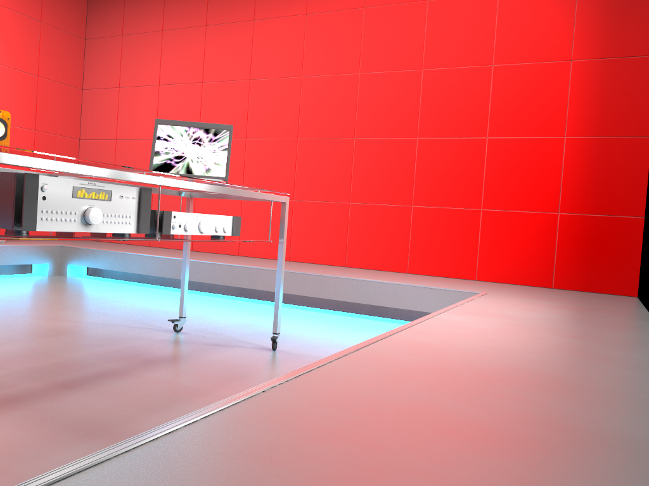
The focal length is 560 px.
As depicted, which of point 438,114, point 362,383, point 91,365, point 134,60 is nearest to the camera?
point 362,383

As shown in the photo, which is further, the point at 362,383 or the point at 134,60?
the point at 134,60

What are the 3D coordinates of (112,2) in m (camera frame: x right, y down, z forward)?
(-2.06, -2.33, 5.45)

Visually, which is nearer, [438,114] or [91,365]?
[91,365]

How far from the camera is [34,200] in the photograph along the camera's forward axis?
4.56 ft

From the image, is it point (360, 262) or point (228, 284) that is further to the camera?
point (360, 262)

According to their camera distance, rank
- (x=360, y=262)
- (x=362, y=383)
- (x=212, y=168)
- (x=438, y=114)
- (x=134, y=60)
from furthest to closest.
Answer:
(x=134, y=60) → (x=360, y=262) → (x=438, y=114) → (x=212, y=168) → (x=362, y=383)

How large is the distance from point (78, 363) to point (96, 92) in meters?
4.24

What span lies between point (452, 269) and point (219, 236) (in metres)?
2.26

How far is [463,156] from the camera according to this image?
3972 millimetres

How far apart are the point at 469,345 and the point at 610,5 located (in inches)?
119

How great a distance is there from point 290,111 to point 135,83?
1.74 meters

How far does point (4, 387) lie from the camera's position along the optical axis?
5.61 feet

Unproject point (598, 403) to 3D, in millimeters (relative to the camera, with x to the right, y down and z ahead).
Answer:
(537, 315, 1101)

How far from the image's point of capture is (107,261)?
4378 millimetres

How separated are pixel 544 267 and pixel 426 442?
3.19 meters

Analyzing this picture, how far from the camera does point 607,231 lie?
3.57 meters

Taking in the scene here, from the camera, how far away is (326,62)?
14.6 ft

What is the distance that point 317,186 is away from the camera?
14.7ft

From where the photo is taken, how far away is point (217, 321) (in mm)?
3045

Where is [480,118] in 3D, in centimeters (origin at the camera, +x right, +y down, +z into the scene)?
(109, -87, 392)

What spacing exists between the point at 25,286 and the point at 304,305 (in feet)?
6.26

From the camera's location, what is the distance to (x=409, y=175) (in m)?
4.14
